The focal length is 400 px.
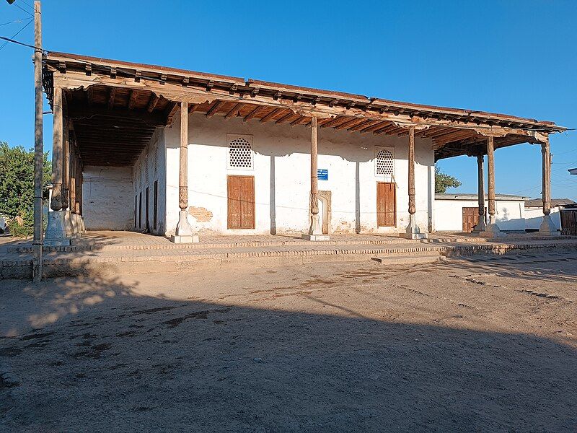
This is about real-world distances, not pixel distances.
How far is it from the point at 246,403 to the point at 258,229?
10849 mm

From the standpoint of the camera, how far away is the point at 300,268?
806 cm

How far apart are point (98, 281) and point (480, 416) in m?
6.19

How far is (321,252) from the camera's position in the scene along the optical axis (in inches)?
353

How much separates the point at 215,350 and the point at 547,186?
1543 centimetres

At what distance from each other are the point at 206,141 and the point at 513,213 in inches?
793

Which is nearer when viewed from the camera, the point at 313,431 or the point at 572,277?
the point at 313,431

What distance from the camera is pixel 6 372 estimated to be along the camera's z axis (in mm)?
2951

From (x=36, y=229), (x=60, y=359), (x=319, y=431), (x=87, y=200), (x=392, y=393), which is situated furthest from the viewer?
(x=87, y=200)

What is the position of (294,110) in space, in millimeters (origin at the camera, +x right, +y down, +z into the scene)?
(174, -3020, 11297)

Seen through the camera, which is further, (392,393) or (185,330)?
(185,330)

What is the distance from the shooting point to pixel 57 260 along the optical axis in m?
6.85

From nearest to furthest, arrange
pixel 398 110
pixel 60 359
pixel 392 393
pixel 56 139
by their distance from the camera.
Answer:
pixel 392 393 < pixel 60 359 < pixel 56 139 < pixel 398 110

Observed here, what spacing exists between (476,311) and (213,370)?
128 inches

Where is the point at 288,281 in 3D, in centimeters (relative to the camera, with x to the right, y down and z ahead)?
(-1, 111, 686)

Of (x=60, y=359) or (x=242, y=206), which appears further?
(x=242, y=206)

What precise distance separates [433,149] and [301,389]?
1530 cm

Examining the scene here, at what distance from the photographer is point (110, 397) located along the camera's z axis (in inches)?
98.7

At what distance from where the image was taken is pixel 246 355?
128 inches

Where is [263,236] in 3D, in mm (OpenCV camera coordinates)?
(-781, 623, 12492)

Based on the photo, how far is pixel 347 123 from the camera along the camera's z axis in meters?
13.4

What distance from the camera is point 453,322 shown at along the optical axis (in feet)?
13.8

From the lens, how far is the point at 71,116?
37.3ft
